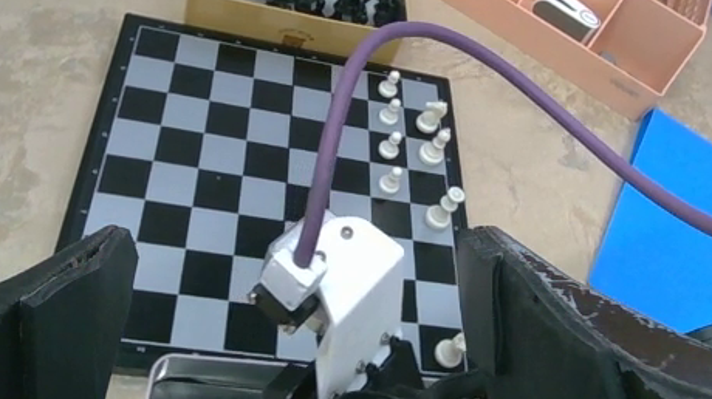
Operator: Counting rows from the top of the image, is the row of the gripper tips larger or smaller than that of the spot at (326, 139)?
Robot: Larger.
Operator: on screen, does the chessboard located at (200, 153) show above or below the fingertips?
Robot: Above.
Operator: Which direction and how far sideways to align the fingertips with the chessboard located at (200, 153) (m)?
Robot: Left by 0.092 m.
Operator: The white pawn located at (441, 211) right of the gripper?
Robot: Yes.
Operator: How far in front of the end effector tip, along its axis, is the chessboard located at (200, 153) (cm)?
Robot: About 22.7 cm.
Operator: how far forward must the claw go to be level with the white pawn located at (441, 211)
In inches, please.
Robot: About 8.2 in.
